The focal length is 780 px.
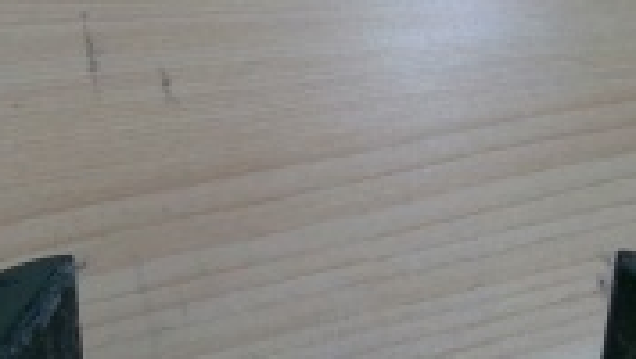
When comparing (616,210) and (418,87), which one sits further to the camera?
(418,87)

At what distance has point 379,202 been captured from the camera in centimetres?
22.2

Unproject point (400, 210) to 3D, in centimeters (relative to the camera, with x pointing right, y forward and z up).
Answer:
(2.3, 22.1, -0.9)

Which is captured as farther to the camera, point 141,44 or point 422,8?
point 422,8

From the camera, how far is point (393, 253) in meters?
0.211

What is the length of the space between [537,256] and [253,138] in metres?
0.087

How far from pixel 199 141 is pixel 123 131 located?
0.073 ft

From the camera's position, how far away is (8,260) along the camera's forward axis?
0.191 m

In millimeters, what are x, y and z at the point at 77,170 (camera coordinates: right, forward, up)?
(-67, 214, 2)

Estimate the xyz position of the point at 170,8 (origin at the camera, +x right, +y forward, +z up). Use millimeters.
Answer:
(-50, 266, 57)

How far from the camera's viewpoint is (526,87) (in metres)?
0.264

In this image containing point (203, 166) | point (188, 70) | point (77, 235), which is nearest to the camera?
point (77, 235)

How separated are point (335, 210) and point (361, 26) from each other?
0.270 ft

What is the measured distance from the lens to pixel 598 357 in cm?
19.8

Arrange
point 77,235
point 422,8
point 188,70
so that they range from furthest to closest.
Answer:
point 422,8 → point 188,70 → point 77,235

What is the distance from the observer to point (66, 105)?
22.9 cm

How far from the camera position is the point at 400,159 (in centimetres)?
23.4

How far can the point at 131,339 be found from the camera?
0.182 meters

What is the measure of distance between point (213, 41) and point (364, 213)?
0.082m

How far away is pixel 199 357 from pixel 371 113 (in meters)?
0.100

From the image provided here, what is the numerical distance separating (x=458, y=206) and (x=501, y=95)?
5.3 cm

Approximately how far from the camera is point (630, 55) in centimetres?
28.4

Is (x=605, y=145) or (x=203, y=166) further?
(x=605, y=145)
